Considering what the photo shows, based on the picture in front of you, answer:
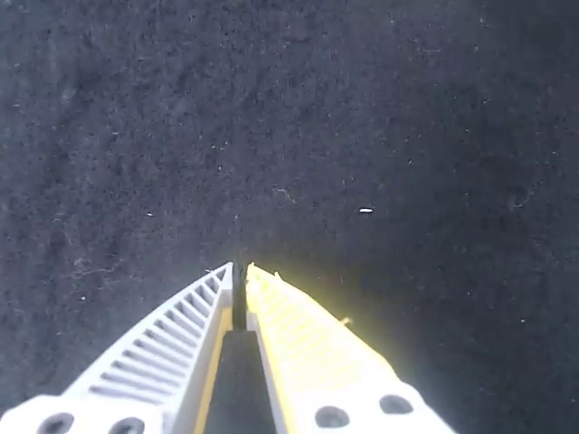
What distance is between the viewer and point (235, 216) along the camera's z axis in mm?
144

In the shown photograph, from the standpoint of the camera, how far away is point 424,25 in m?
0.154

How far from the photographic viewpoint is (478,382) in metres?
0.135

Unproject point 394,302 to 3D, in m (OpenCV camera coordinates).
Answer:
(0.039, 0.031, 0.139)

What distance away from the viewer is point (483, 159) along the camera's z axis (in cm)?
14.6

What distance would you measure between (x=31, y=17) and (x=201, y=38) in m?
0.067

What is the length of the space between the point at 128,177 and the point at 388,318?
0.102 meters

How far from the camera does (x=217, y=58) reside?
0.502 ft

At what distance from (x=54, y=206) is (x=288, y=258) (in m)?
0.084

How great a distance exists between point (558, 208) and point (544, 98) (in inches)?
1.60

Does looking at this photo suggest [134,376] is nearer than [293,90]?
Yes

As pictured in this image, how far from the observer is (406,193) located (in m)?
0.145

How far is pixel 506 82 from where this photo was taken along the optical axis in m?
0.151

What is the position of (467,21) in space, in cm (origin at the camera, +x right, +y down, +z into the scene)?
(7.0, -7.1, 15.5)

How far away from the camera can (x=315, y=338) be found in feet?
0.305

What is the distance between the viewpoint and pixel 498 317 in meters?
0.138

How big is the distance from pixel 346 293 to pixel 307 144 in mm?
54

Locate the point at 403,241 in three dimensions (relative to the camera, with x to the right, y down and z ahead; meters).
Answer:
(0.043, 0.010, 0.142)

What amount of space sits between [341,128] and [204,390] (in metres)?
0.098

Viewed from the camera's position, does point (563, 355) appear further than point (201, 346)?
Yes
